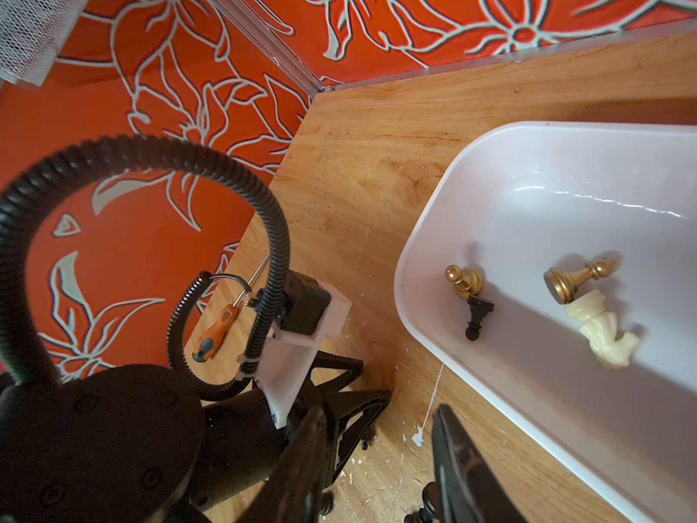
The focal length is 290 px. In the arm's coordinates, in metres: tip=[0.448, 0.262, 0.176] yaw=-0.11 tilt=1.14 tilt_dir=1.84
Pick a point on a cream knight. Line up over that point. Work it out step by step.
Cream knight: pixel (605, 335)
Spot straight below the gripper: (524, 436)
Error right in the image ≈ 0.064 m
Error up in the image ≈ 0.049 m
Image right, in the arm's axes = (cos(yaw), sin(yaw)) = (cos(-0.11), sin(-0.11)) = (0.994, -0.110)
Image up, in the arm's axes = (-sin(yaw), cos(yaw)) = (0.110, 0.994)
Move = error right × image right + error up × image up = 0.064 × (0.994, -0.110) + 0.049 × (0.110, 0.994) = (0.069, 0.042) m
Goal = tip + move = (0.448, 0.262) + (0.069, 0.042) = (0.517, 0.304) m
Length of the move = √(0.069² + 0.042²) = 0.081 m
Lined up already (within 0.02 m)? 0.081 ≥ 0.02, so no
